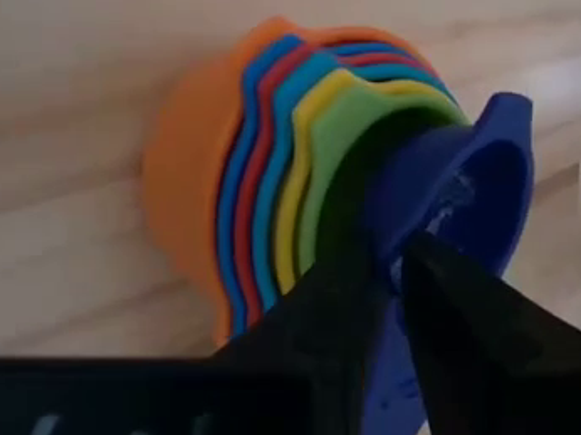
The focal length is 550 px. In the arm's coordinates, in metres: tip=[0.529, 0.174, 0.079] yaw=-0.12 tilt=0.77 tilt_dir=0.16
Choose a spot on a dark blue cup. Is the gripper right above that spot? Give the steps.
Dark blue cup: pixel (469, 185)
Going straight down, the gripper lands at: (196, 192)
Gap right in the image ≈ 0.033 m
Gap up in the image ≈ 0.009 m
Image right, in the arm's axes = (cos(yaw), sin(yaw)) = (cos(-0.12), sin(-0.12)) = (0.993, -0.120)
Image up, in the arm's axes = (-sin(yaw), cos(yaw)) = (0.120, 0.993)
Move = gap right · image right + gap up · image up = 0.033 · (0.993, -0.120) + 0.009 · (0.120, 0.993) = (0.034, 0.005) m
Target = tip + move = (0.529, 0.174) + (0.034, 0.005) = (0.563, 0.179) m
Distance to move = √(0.034² + 0.005²) = 0.034 m
Lined up (within 0.02 m)? 0.034 ≥ 0.02, so no
